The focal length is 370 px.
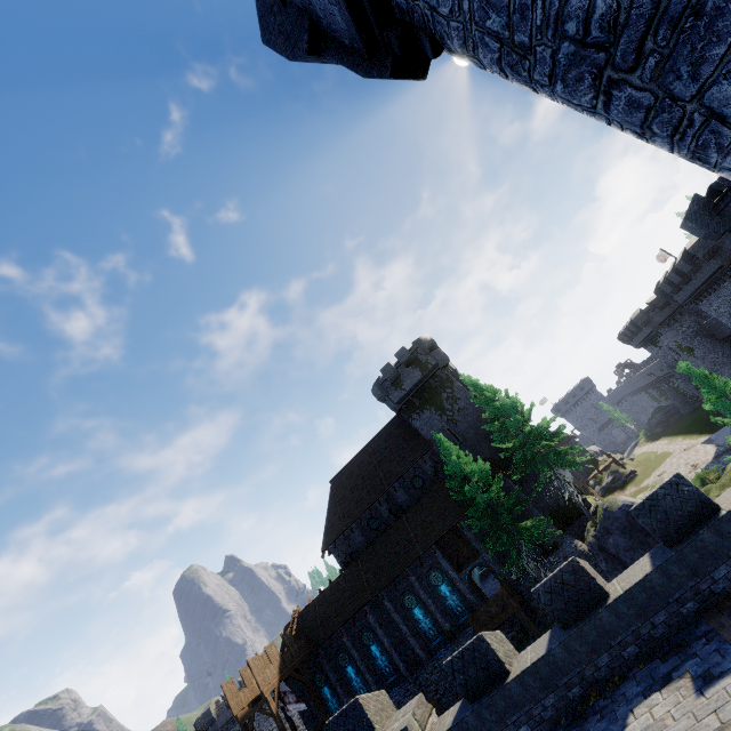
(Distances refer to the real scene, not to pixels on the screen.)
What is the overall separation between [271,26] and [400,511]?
34.2 m

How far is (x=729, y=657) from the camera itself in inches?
241

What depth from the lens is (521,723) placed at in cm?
820

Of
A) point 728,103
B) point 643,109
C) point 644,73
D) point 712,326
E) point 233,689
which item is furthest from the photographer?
point 712,326

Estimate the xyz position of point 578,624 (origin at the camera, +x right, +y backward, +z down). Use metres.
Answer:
(4.79, -8.23, 5.82)

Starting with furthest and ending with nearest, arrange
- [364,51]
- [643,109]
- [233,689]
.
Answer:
1. [233,689]
2. [364,51]
3. [643,109]

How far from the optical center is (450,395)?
34469 millimetres

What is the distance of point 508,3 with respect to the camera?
3.89 metres

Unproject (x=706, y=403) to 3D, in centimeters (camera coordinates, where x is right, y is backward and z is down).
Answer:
(2204, -2362, 247)

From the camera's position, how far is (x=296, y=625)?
34.3 metres

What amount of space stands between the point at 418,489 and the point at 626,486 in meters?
40.2

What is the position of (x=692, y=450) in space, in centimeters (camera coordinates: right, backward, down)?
(4325, -4831, 1125)

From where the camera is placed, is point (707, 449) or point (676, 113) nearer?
point (676, 113)

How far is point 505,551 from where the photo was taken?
90.4 ft

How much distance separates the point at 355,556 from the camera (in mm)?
35219

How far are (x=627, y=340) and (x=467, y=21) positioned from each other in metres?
64.9

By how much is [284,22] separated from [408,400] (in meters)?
31.0

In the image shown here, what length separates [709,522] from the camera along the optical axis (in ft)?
25.1

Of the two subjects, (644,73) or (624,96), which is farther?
(624,96)

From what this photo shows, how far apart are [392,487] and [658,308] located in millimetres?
42888

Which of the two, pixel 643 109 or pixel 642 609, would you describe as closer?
pixel 643 109

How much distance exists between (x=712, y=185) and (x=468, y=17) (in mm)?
23131

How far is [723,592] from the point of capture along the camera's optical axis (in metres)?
7.29
